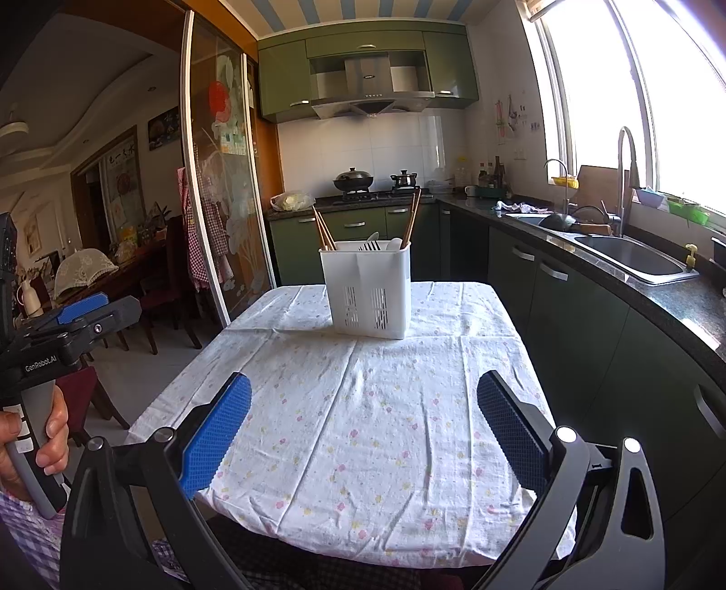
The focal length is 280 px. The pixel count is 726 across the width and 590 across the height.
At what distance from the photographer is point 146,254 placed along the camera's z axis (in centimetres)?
172.7

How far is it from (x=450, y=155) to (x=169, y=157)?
2.905 metres

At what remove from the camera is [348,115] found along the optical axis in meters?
2.126

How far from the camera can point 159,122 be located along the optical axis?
2.014m

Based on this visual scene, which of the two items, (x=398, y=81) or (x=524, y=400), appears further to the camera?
(x=398, y=81)

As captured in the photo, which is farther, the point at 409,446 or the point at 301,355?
the point at 301,355

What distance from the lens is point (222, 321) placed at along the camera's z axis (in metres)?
1.323

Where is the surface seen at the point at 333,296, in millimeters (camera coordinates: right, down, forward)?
(-48, -6, 487)

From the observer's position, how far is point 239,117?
4.857ft

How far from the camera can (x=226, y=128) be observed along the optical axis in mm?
1334

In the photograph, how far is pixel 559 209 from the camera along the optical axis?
1.173m

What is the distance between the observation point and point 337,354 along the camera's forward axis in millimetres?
454

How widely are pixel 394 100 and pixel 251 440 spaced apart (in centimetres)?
228.3

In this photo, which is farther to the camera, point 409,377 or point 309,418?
point 409,377

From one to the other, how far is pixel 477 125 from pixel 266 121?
1830 millimetres

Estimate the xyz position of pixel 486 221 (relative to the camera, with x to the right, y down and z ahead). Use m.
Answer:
(0.558, -0.349, 1.123)

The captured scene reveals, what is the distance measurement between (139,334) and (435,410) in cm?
292.6

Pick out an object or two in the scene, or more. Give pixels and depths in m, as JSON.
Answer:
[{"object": "white holder", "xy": [369, 290], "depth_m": 0.454}, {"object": "table", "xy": [363, 408], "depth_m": 0.342}]
